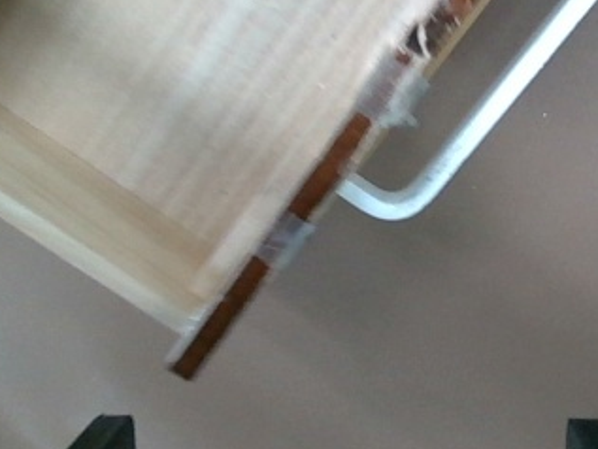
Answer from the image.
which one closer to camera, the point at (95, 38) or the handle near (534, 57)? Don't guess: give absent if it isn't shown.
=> Between the handle near (534, 57) and the point at (95, 38), the nearer to the camera turns out to be the handle near (534, 57).
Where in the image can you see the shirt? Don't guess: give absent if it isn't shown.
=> absent
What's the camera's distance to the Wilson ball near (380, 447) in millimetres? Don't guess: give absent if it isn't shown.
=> absent
